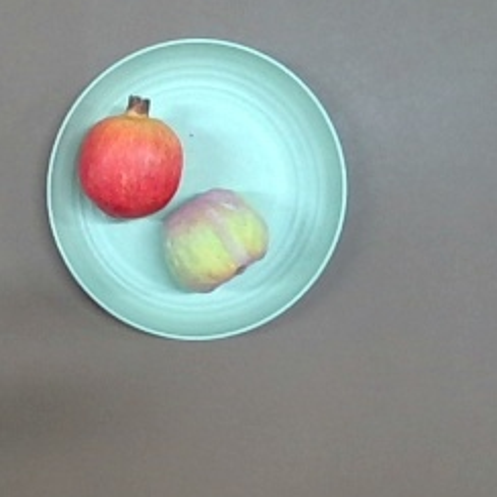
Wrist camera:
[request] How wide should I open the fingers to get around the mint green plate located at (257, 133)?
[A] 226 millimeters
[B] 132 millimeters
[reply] A
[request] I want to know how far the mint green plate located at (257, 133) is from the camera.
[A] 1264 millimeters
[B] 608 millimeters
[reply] B
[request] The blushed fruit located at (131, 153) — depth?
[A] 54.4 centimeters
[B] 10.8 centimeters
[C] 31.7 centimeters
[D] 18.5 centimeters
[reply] A
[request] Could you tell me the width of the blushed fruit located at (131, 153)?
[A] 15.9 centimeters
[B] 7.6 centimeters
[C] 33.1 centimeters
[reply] B
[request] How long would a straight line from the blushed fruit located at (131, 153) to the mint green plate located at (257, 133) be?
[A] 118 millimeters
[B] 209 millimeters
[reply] A
